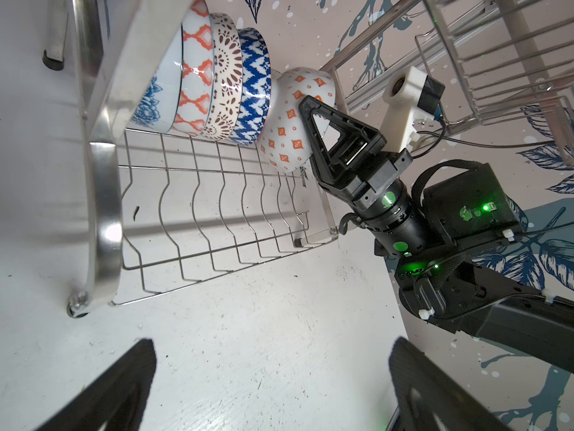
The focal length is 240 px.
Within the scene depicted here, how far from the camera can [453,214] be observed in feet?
0.81

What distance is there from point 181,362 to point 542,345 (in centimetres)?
35.4

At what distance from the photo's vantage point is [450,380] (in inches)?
2.97

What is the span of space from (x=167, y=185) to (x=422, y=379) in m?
0.28

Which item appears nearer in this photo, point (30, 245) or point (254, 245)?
point (30, 245)

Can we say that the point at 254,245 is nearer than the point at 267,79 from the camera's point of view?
No

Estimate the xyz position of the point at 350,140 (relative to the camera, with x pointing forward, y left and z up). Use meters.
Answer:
(0.251, -0.064, 0.072)

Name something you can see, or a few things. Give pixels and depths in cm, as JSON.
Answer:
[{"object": "rack", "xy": [99, 194], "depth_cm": 10.2}, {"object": "blue zigzag bowl", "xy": [253, 85], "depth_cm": 22.1}, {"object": "tilted bowl", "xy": [286, 123], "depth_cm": 24.3}]

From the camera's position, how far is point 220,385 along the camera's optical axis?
0.886ft

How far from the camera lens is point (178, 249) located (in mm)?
269

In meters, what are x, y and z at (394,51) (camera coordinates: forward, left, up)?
(0.648, -0.279, 0.403)

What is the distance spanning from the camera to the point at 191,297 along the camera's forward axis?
270 mm

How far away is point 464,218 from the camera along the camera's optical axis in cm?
24.4

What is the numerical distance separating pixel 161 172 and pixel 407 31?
65.3 cm

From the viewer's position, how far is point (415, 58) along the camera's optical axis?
66.6 cm

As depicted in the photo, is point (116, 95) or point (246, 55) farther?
point (246, 55)

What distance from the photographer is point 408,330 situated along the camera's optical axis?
2.429 feet

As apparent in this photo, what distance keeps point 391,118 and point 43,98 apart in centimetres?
34.6
